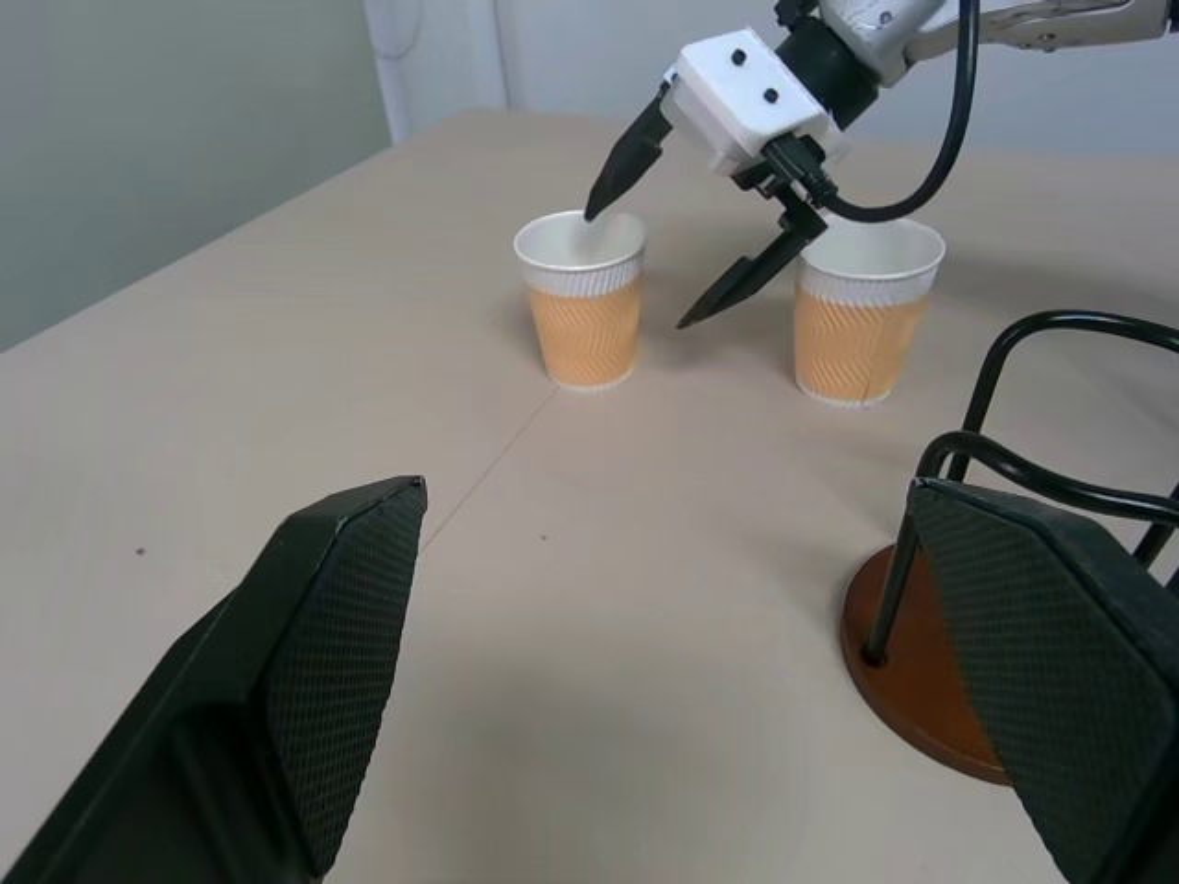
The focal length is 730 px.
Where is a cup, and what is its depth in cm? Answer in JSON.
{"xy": [583, 267], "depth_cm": 36.1}
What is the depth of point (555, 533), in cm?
34.0
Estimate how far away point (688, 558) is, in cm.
32.2
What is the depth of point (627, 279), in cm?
37.6
